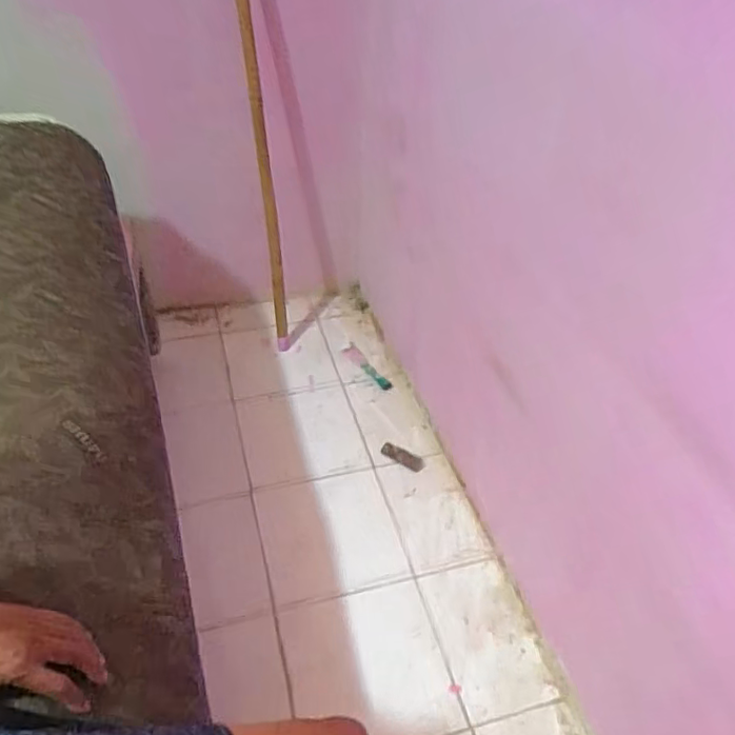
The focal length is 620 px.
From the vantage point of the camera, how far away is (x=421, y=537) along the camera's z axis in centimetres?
139.0

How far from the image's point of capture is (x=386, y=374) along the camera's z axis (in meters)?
1.815

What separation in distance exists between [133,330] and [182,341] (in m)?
0.922

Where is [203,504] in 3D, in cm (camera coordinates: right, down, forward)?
(-38.4, 32.2, 146.3)

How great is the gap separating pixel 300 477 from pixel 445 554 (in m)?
0.396

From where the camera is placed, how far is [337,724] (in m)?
0.616

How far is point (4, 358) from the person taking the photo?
82.0cm

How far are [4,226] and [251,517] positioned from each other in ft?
2.573

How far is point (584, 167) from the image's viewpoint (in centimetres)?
131.1

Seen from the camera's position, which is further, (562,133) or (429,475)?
(429,475)

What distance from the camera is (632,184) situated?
1373mm

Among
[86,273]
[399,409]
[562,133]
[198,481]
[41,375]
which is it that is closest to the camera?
[41,375]

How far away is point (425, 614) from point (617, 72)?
105.8 cm

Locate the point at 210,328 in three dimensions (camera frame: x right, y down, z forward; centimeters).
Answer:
(-48.3, -12.1, 191.2)

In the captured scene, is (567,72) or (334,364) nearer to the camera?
(567,72)

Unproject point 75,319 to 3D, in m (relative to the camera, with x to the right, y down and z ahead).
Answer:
(-0.430, -0.070, 0.917)

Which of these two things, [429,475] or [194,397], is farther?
[194,397]

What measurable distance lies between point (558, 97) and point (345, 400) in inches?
36.92

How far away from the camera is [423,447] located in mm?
1592

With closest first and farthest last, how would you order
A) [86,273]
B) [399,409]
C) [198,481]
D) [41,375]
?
[41,375] < [86,273] < [198,481] < [399,409]

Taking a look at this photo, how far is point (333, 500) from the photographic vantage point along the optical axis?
146.8 centimetres

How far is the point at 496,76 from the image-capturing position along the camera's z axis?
42.92 inches

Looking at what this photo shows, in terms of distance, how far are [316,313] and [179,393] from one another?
0.562 m
